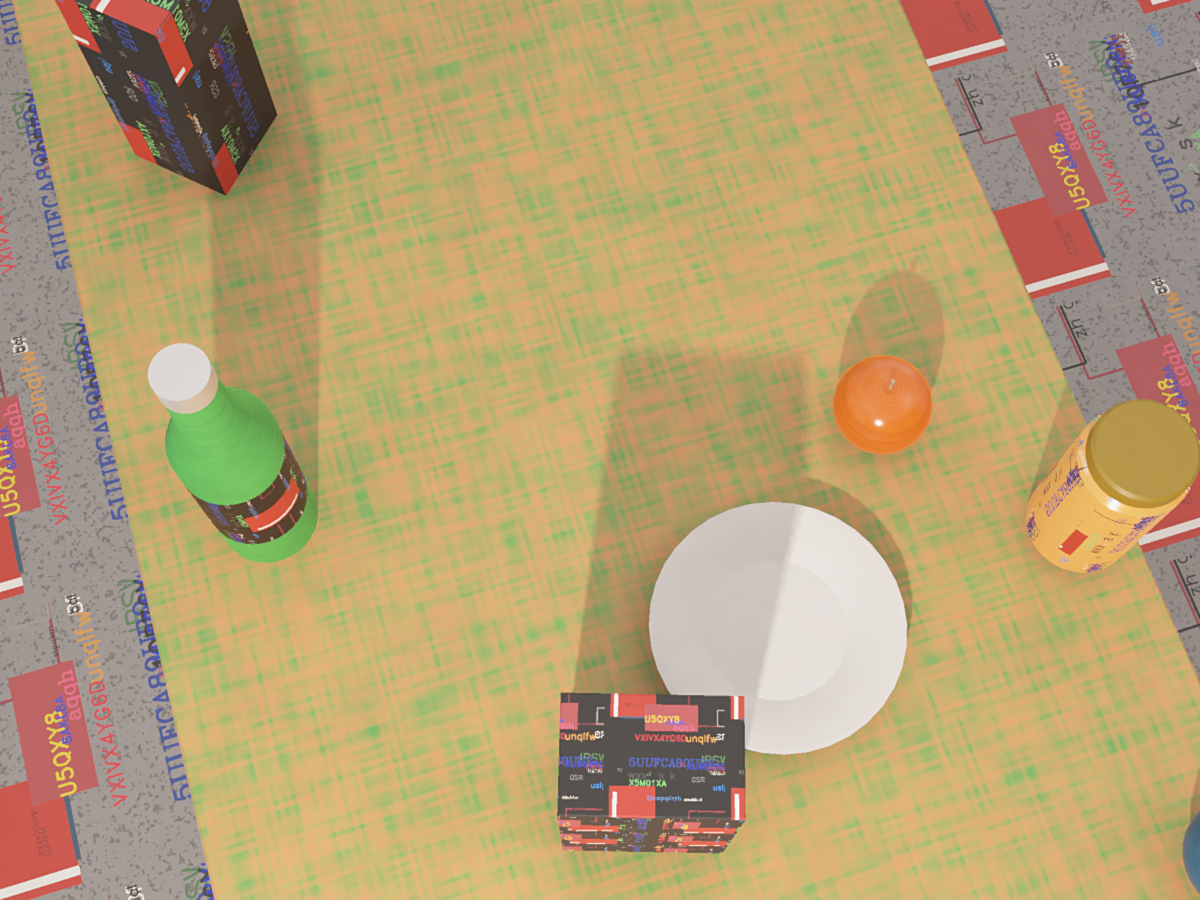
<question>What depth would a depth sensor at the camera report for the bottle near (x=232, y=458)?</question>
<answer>Approximately 848 mm</answer>
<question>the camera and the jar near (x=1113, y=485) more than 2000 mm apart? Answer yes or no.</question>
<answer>No</answer>
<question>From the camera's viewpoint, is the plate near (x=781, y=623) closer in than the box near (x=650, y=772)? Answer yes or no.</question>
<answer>No</answer>
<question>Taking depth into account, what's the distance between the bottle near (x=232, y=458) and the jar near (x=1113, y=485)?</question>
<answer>Approximately 464 mm</answer>
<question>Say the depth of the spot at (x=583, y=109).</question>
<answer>Approximately 1102 mm</answer>
